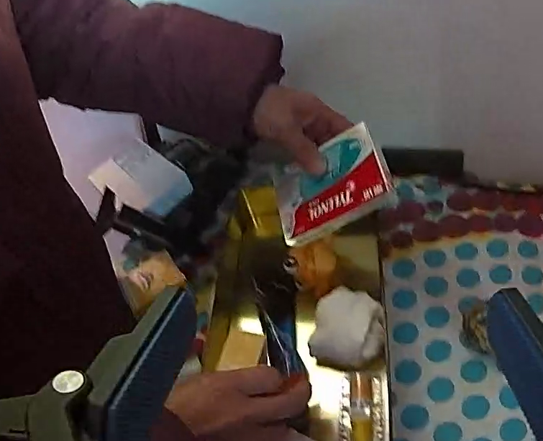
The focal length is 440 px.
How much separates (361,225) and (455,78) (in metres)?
0.196

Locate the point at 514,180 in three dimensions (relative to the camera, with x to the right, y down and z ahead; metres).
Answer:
(0.309, -0.046, 0.504)

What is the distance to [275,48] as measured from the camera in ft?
1.170

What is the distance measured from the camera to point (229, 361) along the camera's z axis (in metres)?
0.426

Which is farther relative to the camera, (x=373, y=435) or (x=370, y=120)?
(x=370, y=120)

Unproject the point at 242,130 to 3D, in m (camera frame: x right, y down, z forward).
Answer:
(-0.026, -0.076, 0.377)

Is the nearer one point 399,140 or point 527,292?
point 527,292

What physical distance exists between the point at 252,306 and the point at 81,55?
297 mm

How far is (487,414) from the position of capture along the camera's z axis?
0.335 meters

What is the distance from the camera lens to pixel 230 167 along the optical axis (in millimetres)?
569

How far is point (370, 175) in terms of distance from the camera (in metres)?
0.337

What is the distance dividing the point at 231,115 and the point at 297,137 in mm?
59

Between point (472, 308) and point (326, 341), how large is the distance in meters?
0.135

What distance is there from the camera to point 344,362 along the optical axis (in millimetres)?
379

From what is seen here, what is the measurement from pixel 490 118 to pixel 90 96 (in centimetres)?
42.5

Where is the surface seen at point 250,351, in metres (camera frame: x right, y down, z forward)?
(-0.024, 0.130, 0.428)

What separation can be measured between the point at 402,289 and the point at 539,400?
1.250 ft

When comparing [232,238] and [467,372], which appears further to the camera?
[232,238]

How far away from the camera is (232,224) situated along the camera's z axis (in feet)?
1.616

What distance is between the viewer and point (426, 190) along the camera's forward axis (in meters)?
0.513

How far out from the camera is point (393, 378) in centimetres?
38.5
